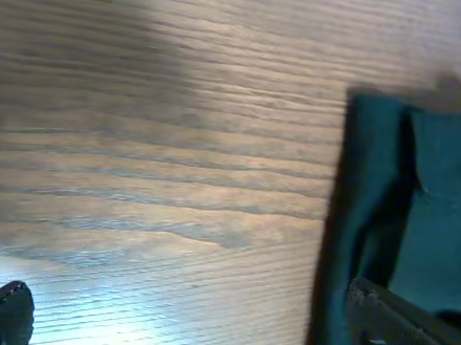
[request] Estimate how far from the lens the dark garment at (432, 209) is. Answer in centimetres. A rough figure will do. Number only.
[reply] 20
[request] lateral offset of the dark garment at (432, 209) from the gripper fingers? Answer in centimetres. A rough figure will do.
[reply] right: 15
